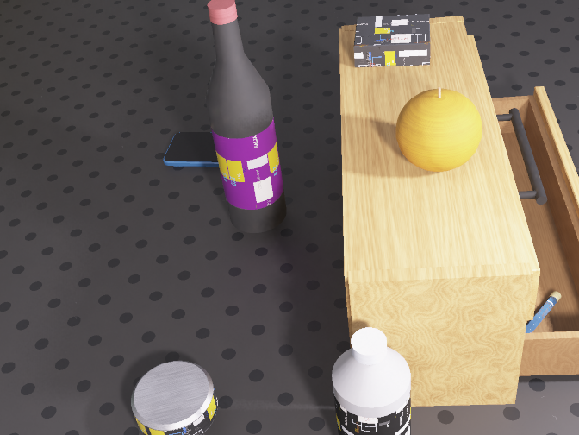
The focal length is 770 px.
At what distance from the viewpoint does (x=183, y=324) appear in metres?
0.895

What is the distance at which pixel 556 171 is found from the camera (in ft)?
3.015

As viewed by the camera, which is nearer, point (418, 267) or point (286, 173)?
point (418, 267)

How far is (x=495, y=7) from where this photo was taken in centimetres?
137.6

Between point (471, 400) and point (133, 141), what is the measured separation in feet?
2.171

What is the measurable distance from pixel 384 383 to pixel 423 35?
438 mm

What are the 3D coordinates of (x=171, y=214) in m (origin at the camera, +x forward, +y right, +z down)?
(1.045, -0.160, -0.004)

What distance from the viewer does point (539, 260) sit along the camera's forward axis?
888 millimetres

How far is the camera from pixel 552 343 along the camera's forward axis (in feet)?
2.438

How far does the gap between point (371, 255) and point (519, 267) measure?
12.5 cm

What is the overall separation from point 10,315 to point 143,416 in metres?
0.272

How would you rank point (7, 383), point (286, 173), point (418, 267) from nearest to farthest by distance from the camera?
1. point (418, 267)
2. point (7, 383)
3. point (286, 173)

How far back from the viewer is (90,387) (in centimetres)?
83.9

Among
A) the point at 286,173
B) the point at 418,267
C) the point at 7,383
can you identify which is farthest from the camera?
the point at 286,173

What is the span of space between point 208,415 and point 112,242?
13.05 inches

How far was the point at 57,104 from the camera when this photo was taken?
129.2 cm

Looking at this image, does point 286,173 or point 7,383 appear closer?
point 7,383

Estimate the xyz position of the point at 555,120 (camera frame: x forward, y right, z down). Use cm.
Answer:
(97.3, 33.1, -12.1)

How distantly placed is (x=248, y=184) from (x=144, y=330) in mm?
215

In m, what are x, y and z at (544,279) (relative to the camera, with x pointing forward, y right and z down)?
(0.866, 0.282, 0.068)

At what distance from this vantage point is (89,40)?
1454 millimetres

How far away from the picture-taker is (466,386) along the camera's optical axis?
2.476 ft
